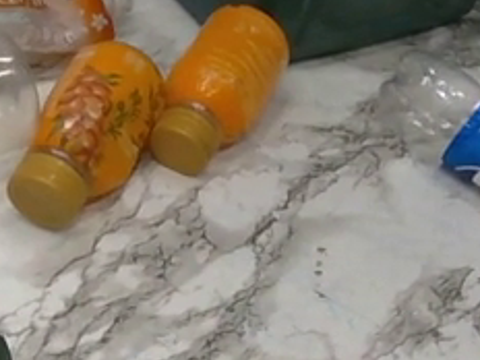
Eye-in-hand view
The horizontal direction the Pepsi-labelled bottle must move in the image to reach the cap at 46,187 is left.
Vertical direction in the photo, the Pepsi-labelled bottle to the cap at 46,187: down.
